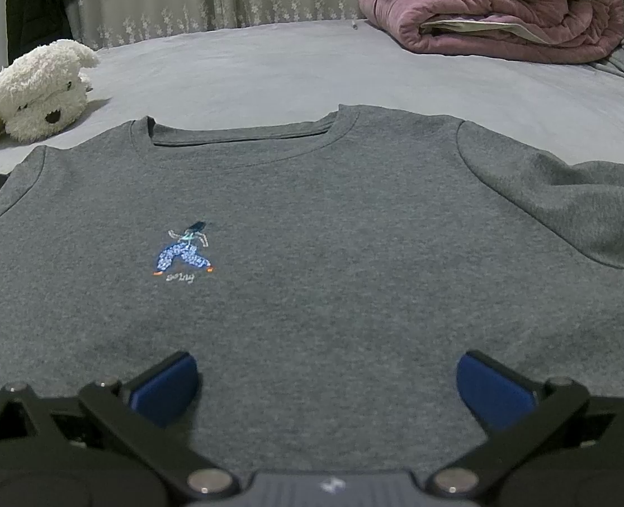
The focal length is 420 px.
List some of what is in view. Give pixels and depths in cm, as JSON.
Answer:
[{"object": "rolled pink quilt", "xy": [497, 4], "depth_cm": 63.2}, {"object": "grey T-shirt", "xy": [324, 266], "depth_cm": 18.9}]

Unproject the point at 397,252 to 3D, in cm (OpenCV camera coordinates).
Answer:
(4.0, 0.0, 19.4)

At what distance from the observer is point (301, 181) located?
0.26 meters

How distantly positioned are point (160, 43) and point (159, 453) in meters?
1.29

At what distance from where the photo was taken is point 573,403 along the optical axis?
0.07 metres

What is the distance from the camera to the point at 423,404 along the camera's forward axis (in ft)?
0.42

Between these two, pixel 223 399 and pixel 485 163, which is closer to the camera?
pixel 223 399

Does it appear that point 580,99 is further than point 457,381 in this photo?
Yes

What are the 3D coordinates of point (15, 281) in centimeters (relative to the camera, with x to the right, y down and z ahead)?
(-16.9, 1.5, 19.2)

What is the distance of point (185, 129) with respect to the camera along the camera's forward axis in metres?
0.38

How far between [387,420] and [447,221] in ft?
0.41

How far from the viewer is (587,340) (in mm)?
139

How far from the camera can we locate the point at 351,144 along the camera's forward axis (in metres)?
0.30

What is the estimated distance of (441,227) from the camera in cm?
21.0

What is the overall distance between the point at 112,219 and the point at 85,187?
0.07 m

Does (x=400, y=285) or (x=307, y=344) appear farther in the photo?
(x=400, y=285)

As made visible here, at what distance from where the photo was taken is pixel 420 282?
0.577ft

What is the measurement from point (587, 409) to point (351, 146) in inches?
9.98
